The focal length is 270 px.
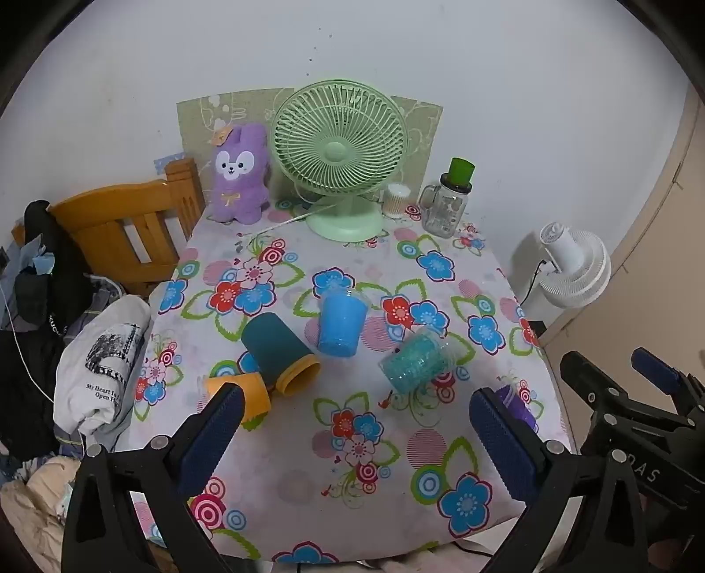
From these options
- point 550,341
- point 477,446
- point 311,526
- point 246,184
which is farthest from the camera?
point 550,341

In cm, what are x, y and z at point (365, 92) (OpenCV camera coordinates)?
(1.4, -29.9, 29.1)

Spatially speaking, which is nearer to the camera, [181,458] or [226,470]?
[181,458]

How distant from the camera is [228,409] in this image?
9.7cm

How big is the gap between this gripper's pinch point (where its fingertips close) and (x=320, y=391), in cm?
24.6

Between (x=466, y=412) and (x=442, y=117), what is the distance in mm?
609

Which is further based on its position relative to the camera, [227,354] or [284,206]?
[284,206]

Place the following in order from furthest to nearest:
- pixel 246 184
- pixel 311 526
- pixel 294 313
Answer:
pixel 246 184, pixel 294 313, pixel 311 526

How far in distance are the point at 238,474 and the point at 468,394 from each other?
0.345 m

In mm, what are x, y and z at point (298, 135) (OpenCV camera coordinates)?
(-84, -258, 342)

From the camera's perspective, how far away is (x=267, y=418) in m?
0.323

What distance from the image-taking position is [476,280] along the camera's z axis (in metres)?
0.531

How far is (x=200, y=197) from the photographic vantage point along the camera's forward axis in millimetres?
558

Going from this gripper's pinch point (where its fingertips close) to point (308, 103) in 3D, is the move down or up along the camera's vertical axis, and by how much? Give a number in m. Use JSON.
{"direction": "up", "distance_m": 0.324}

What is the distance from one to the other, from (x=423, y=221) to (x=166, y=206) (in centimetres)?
65.1

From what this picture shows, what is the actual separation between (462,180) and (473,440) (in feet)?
1.611

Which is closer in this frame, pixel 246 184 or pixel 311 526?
pixel 311 526

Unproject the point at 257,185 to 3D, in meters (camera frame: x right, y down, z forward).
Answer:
(-0.208, -0.260, 0.510)

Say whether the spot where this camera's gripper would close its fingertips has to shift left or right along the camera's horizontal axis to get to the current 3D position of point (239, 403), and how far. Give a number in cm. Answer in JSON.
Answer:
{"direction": "left", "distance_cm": 5.1}

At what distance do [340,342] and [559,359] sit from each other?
146.4cm

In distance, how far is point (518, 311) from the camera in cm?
49.5

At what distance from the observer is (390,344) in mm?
417

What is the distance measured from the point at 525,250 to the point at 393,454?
2.926ft

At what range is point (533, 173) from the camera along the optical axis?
0.597 metres

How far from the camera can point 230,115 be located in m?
0.434

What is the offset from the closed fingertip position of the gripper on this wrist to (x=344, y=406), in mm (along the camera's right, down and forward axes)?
(-13, 100, 218)

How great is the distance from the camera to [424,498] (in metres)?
0.277
